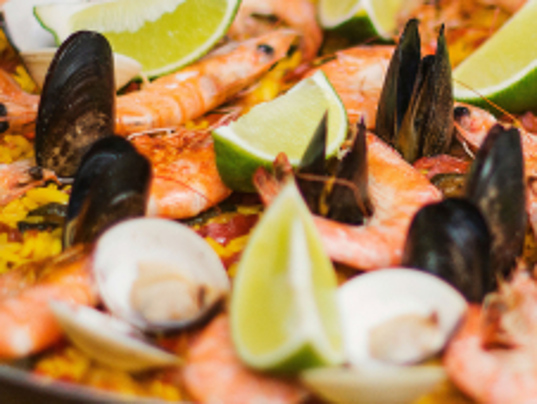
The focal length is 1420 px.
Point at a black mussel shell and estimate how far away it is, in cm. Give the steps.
Location: (502, 196)
Opposite edges: (497, 124), (507, 274)
Apparent size = sqrt((507 - 497)^2 + (274 - 124)^2) = 150 px
Actual size: about 4.0 cm
Distance from the camera = focal length * actual size / apparent size = 1420 * 4.0 / 150 = 37.9 cm
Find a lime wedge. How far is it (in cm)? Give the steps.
Location: (155, 20)
Opposite edges: (46, 27), (236, 10)
Apparent size = sqrt((236 - 46)^2 + (27 - 10)^2) = 191 px
Actual size: about 6.2 cm
Distance from the camera = focal length * actual size / apparent size = 1420 * 6.2 / 191 = 46.1 cm
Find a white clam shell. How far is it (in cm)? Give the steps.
Location: (374, 386)
Opposite edges: (307, 386), (445, 376)
Apparent size = sqrt((445 - 307)^2 + (386 - 376)^2) = 138 px
Actual size: about 3.2 cm
Distance from the camera = focal length * actual size / apparent size = 1420 * 3.2 / 138 = 32.9 cm
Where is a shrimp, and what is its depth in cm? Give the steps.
Location: (386, 217)
Opposite edges: (264, 203), (438, 200)
Apparent size = sqrt((438 - 264)^2 + (203 - 200)^2) = 174 px
Actual size: about 4.8 cm
Distance from the camera = focal length * actual size / apparent size = 1420 * 4.8 / 174 = 39.2 cm
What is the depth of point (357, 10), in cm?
47.3
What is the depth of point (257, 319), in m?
0.352
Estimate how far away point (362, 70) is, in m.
0.455
